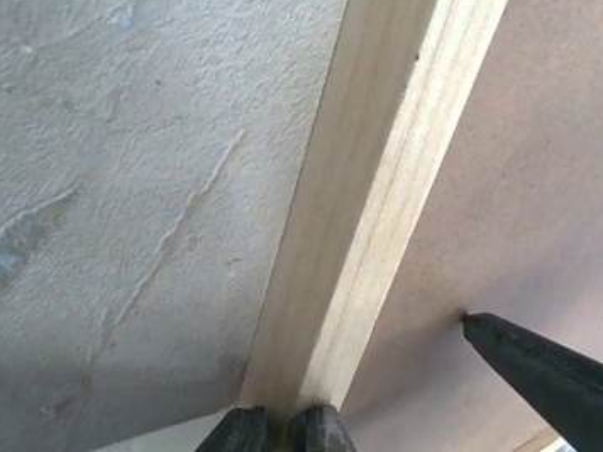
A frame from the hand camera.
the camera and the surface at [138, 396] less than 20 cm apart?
Yep.

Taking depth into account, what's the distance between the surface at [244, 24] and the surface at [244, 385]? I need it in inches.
Approx. 3.0 in.

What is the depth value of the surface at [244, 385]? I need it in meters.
Approx. 0.146 m.

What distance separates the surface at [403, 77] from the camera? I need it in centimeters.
Approx. 10.3 cm.

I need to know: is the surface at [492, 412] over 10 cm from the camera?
Yep.

